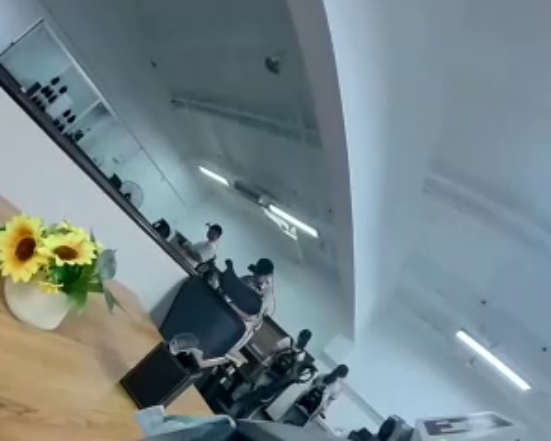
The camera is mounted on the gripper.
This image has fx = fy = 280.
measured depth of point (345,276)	3.05 m.
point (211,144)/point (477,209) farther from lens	Point (211,144).
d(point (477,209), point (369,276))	1.37 m.
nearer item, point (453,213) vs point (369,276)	Point (453,213).
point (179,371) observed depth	0.42 m.
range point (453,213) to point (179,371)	3.01 m.
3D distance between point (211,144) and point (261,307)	4.55 m.
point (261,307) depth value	1.43 m.
